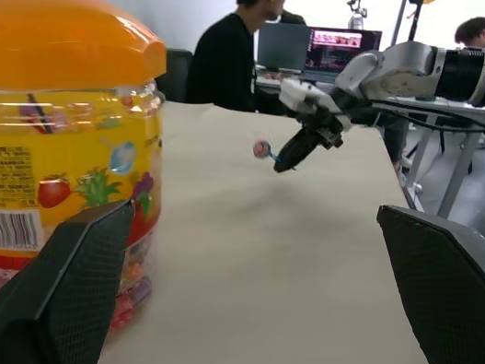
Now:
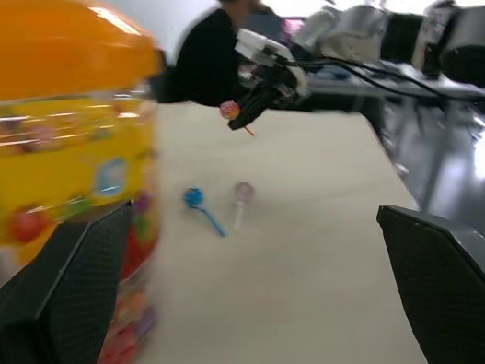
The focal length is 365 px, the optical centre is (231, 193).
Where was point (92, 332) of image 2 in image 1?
on the gripper
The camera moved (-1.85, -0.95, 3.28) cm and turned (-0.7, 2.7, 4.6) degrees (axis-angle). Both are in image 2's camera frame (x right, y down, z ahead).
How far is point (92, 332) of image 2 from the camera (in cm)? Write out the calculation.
In image 1: it moves with the camera, so can't triangulate
Depth by eye ≈ 7.2 cm
